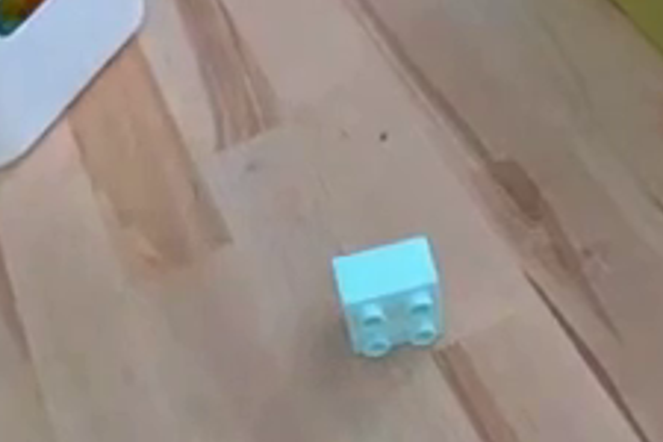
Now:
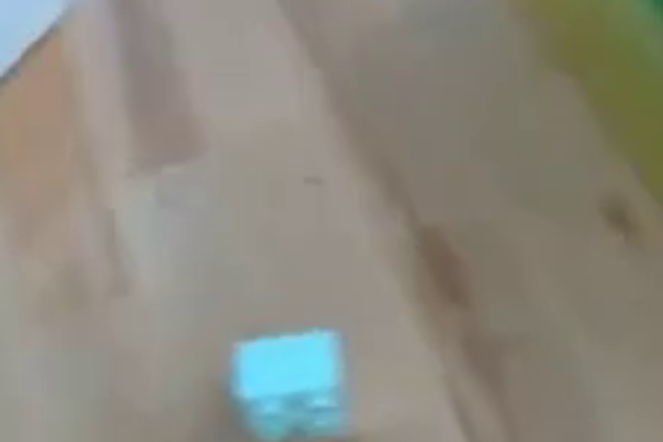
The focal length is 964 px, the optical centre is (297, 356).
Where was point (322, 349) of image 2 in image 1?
[418, 250]
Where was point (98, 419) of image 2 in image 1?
[207, 359]
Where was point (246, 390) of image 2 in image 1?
[346, 299]
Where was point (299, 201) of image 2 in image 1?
[375, 152]
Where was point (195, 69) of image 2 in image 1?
[265, 55]
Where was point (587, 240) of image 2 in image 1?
[656, 150]
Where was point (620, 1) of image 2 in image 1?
out of view
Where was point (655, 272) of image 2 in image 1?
out of view
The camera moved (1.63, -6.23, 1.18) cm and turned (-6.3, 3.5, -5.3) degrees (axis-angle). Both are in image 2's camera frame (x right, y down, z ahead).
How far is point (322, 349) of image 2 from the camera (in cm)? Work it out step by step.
Same point in image 1: (418, 250)
Lens distortion: small
With the camera's turn undone = (418, 250) rotated by (6.3, -3.5, 5.3) degrees = (375, 151)
Shift in y = 151 − 349 = -198 px
Pixels from centre = 151 − 356 = -205 px
Depth = (focal length × move down − pixels from centre × move ahead) / shift = (964 × (-6.23) − (-205) × 1.18) / (-198) = (-6005.72 − (-241.9)) / (-198) = -5763.82 / (-198) = 29.1 cm
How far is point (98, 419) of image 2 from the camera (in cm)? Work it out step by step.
Same point in image 1: (207, 359)
Lens distortion: small
With the camera's turn undone = (207, 359) rotated by (6.3, -3.5, 5.3) degrees = (152, 241)
Shift in y = 241 − 419 = -178 px
Pixels from centre = 241 − 356 = -115 px
Depth = (focal length × move down − pixels from centre × move ahead) / shift = (964 × (-6.23) − (-115) × 1.18) / (-178) = (-6005.72 − (-135.7)) / (-178) = -5870.02 / (-178) = 33.0 cm
